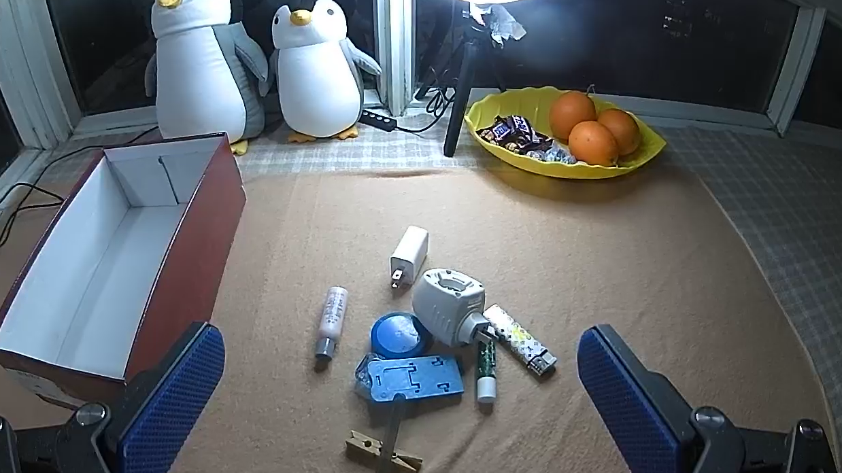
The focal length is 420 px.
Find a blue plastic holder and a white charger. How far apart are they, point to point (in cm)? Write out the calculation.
Blue plastic holder: at (426, 375), depth ≈ 32.8 cm
White charger: at (407, 259), depth ≈ 40.1 cm
Offset in the image plane ≈ 9.1 cm
Depth offset = 40.1 − 32.8 = 7.3 cm
Distance = √(offset in the image plane² + depth offset²) = √(9.1² + 7.3²) = 11.7 cm
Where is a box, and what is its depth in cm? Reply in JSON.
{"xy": [127, 265], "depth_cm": 43.1}
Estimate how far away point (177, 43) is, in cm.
50.4
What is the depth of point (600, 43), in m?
0.642
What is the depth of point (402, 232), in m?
0.477
